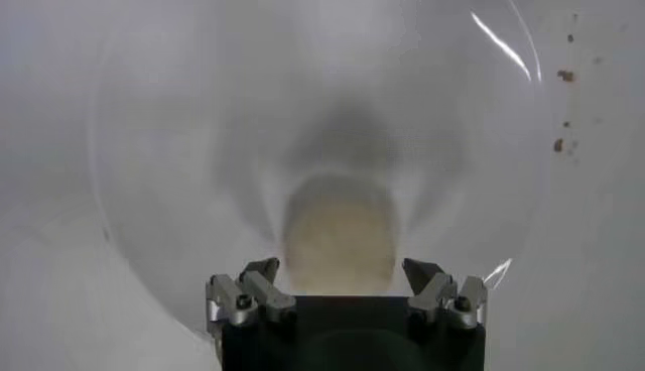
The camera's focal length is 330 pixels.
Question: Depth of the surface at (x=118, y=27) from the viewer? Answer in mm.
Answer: roughly 207 mm

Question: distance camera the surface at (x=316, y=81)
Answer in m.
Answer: roughly 0.236 m

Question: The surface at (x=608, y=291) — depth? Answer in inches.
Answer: roughly 11.3 in

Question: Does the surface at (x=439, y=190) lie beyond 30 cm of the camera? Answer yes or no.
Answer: no

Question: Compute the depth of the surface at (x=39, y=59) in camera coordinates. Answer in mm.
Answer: roughly 221 mm

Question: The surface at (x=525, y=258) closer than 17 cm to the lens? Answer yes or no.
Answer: no

